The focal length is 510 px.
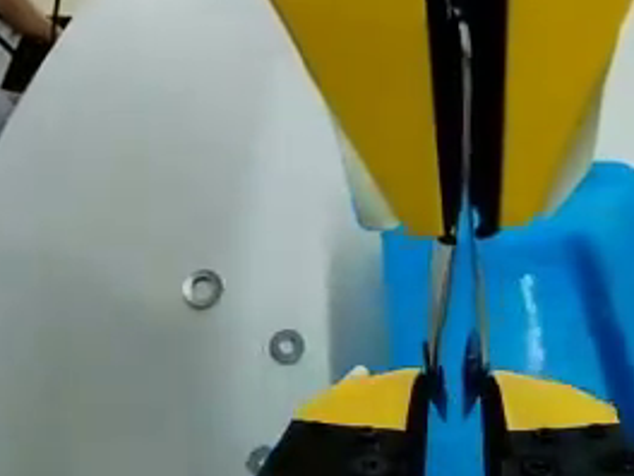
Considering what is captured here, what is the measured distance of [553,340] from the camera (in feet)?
0.687

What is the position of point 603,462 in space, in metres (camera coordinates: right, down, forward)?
(0.043, 0.039, 0.067)

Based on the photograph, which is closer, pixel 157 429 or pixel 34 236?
pixel 157 429

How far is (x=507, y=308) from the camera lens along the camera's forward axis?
21.9 centimetres

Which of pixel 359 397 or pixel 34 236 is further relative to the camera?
pixel 34 236

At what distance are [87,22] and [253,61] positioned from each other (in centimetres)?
16.4

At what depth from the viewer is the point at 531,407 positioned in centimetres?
8.7

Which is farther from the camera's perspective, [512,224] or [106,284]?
[106,284]

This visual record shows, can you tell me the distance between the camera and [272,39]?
0.340 m

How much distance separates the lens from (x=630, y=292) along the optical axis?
7.84 inches

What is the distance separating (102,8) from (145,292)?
273 millimetres

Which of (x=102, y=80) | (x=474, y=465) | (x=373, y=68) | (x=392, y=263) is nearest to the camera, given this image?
(x=373, y=68)

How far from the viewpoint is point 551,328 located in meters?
0.212

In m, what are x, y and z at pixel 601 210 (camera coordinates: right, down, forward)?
(0.135, -0.010, 0.216)

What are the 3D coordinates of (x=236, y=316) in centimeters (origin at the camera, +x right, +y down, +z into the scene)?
(-3.7, 3.5, 22.7)

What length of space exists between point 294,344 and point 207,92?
0.570 feet

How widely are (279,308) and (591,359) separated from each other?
14.2 centimetres

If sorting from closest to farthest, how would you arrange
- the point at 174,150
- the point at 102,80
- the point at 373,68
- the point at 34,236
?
the point at 373,68 → the point at 34,236 → the point at 174,150 → the point at 102,80

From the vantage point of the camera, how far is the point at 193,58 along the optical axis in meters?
0.329

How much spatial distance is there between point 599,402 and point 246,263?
18.2 cm

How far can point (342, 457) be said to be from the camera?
0.080 metres

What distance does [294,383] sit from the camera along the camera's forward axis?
209mm

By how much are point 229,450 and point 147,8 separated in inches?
13.07
